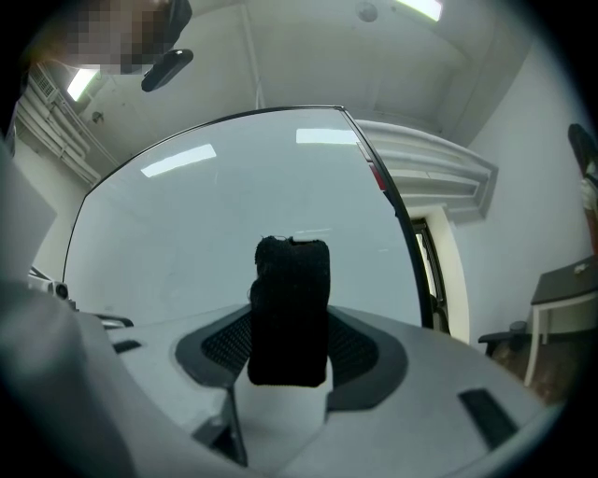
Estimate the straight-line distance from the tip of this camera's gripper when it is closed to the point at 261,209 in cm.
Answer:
13.6

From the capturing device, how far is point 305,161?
8.87 inches

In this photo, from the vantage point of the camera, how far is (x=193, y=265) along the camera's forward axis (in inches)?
6.51

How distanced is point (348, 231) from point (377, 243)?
1.73 inches

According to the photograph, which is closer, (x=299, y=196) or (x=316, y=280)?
(x=316, y=280)

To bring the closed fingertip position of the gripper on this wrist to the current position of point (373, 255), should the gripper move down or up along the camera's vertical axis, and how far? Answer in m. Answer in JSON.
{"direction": "up", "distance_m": 0.031}

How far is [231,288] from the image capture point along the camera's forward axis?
0.515 feet

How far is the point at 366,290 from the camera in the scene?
15.6 cm

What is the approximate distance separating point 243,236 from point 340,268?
131mm

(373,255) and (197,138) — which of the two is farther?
(197,138)

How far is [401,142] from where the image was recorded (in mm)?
699

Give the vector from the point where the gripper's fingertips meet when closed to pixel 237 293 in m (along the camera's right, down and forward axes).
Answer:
(-0.062, 0.013, 0.049)

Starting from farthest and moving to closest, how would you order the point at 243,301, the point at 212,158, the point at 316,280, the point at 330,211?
1. the point at 212,158
2. the point at 330,211
3. the point at 243,301
4. the point at 316,280

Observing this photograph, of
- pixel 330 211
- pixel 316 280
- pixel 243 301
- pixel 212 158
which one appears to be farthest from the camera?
pixel 212 158

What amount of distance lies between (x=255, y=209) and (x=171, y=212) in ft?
0.52

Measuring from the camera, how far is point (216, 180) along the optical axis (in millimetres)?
215

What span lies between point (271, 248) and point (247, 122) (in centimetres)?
35.1

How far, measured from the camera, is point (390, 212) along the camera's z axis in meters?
0.19

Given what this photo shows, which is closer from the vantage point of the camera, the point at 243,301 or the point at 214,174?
the point at 243,301

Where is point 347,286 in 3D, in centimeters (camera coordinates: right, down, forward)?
(6.1, 5.7, 15.9)

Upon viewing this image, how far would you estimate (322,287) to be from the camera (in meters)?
0.09

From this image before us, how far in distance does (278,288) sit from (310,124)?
1.125 ft

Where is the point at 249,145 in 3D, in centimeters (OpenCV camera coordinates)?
(-9.3, -18.7, 24.4)

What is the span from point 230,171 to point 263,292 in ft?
0.72

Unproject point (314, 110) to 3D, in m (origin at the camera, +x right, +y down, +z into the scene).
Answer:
(0.048, -0.336, 0.292)

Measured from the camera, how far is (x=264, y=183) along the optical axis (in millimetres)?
210

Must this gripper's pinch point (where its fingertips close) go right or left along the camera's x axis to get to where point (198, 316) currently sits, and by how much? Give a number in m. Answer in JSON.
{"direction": "left", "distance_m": 0.112}
